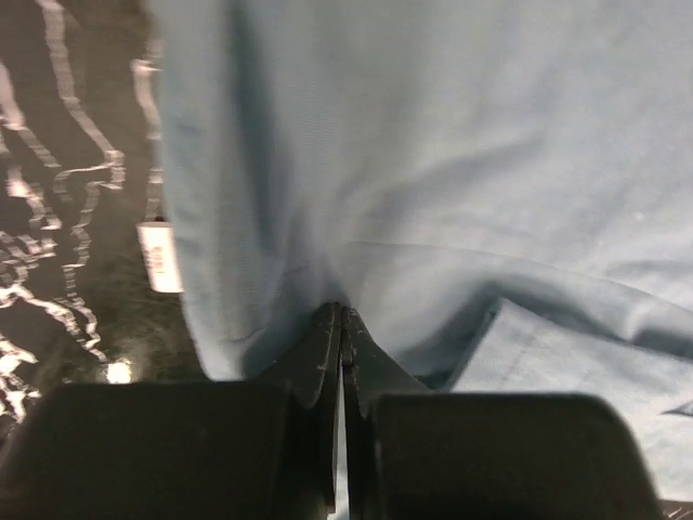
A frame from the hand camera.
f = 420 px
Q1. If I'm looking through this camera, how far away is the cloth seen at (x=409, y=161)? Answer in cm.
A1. 12.5 centimetres

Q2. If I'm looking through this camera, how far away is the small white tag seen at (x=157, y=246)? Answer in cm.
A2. 14.4 centimetres

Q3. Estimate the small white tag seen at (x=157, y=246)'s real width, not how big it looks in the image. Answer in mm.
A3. 11 millimetres

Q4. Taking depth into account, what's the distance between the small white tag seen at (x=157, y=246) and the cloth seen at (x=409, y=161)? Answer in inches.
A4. 3.5 inches

